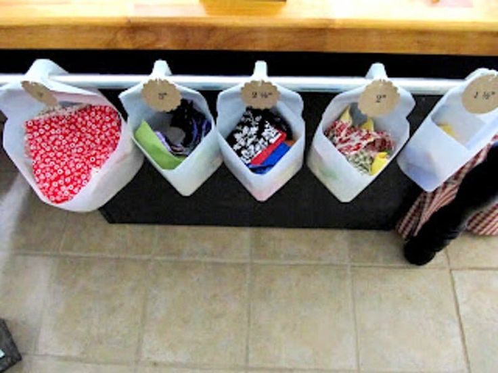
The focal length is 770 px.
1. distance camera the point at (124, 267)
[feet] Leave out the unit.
5.4
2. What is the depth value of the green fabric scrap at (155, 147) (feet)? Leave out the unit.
3.9
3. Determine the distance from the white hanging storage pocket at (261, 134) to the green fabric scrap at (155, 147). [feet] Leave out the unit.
0.5
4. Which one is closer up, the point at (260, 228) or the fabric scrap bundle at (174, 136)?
fabric scrap bundle at (174, 136)
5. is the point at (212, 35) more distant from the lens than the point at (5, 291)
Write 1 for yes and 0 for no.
0
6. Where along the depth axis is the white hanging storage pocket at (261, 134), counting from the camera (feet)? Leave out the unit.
3.9
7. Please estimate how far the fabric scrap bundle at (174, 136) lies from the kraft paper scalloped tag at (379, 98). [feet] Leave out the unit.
1.1
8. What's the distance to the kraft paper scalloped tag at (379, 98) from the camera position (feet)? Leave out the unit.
3.6
